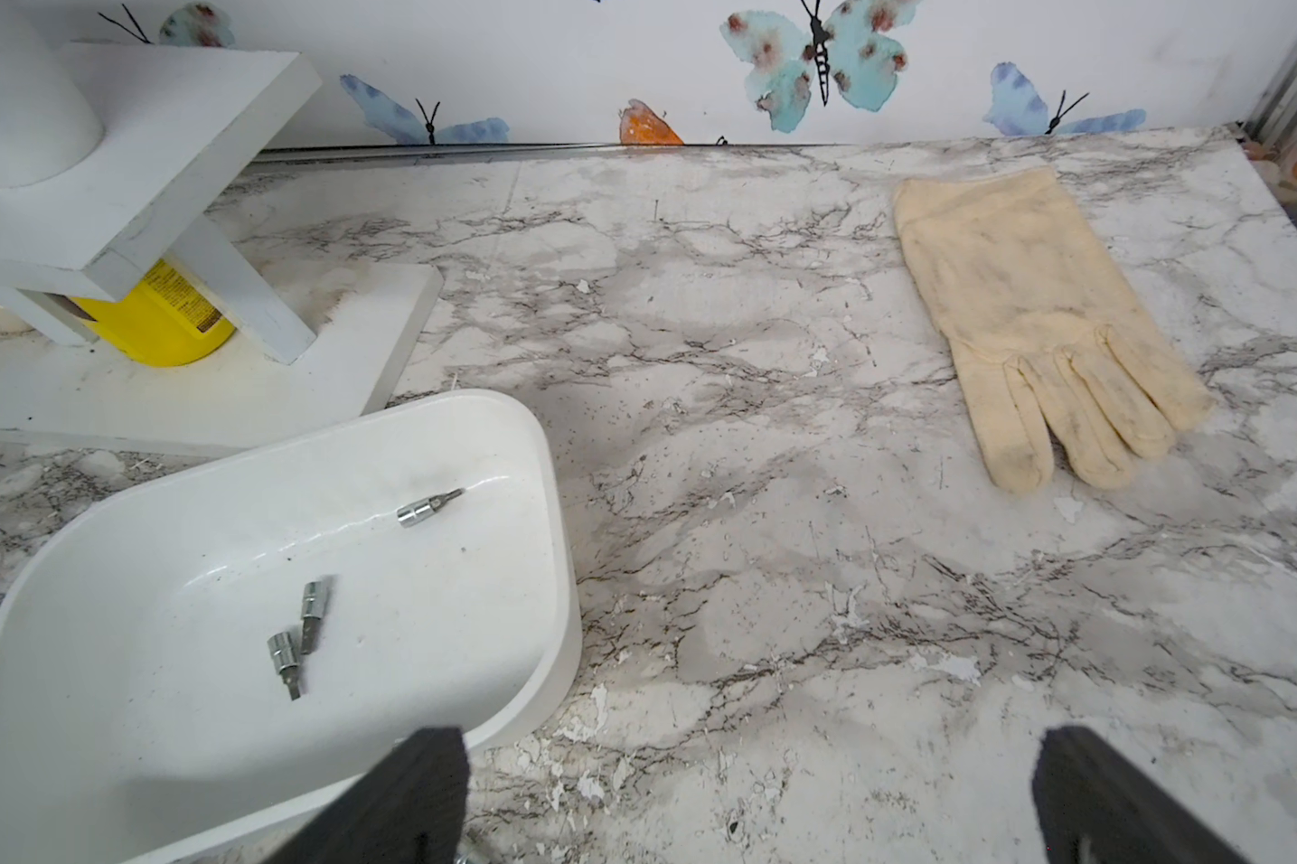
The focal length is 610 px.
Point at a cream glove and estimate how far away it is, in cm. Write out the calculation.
Position in the image: (1066, 360)
Edges: (920, 180), (1130, 477)
Apparent span = √((1130 − 920)² + (477 − 180)²) = 364 px
Real span ≈ 24.2 cm
Depth = focal length × real span ÷ apparent span = 610 × 24.2 ÷ 364 = 40.6 cm
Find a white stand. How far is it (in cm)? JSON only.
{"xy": [71, 235], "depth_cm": 24.1}
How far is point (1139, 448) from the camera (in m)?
0.333
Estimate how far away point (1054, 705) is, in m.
0.282
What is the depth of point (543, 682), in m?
0.240
